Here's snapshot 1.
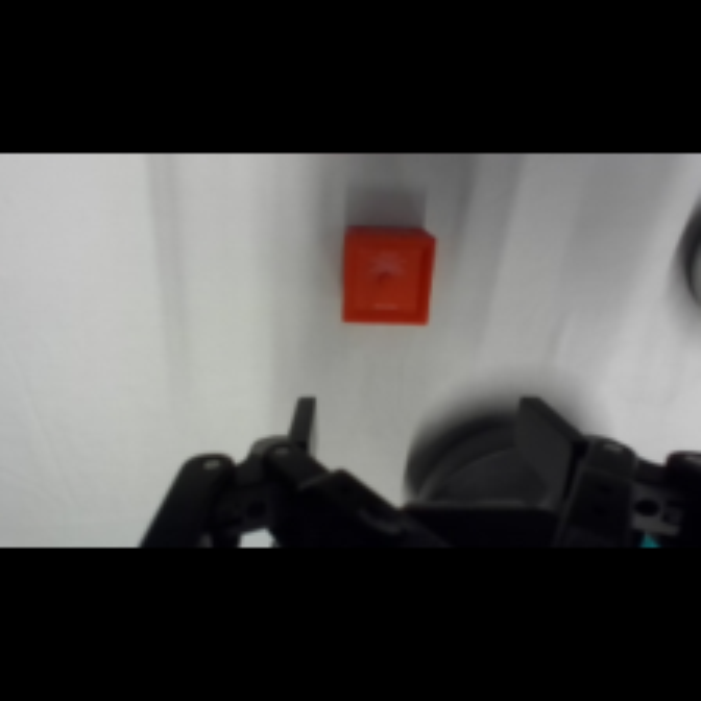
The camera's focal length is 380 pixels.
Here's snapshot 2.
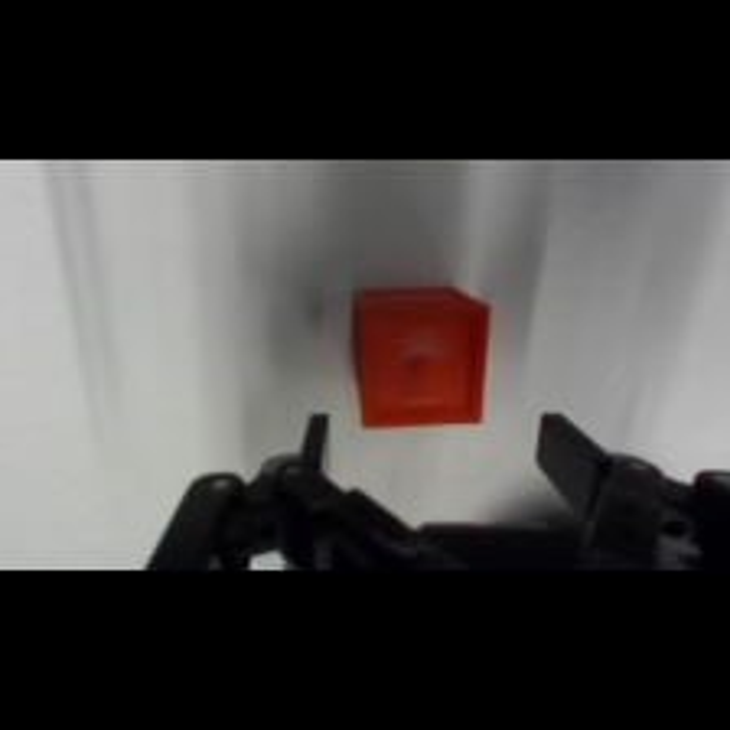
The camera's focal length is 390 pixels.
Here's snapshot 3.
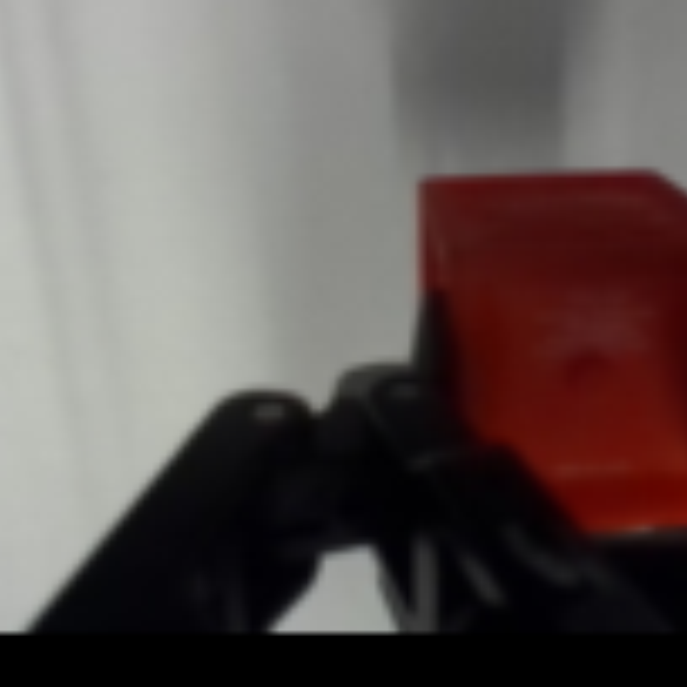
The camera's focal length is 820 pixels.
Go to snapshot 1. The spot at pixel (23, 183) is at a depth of 26.8 centimeters.
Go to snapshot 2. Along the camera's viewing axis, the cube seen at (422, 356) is 16.9 centimeters out.
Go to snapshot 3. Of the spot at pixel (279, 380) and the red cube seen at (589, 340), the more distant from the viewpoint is the spot at pixel (279, 380).
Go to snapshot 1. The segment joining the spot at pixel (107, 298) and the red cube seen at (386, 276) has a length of 22.3 centimeters.
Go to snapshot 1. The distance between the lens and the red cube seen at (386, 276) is 23.5 centimeters.
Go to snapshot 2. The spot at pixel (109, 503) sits 23.7 centimeters from the camera.
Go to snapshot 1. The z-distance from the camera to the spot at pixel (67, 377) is 32.7 centimeters.
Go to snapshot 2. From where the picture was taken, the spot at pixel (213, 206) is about 19.1 centimeters away.
